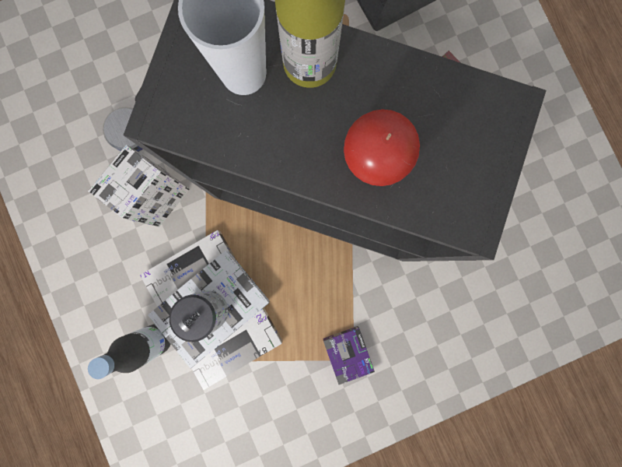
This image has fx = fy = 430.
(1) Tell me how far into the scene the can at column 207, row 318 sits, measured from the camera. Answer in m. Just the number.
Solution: 0.676
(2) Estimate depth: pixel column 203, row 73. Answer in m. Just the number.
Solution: 0.441
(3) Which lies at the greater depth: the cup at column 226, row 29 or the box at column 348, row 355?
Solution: box
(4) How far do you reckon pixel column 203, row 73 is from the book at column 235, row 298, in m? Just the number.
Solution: 0.447
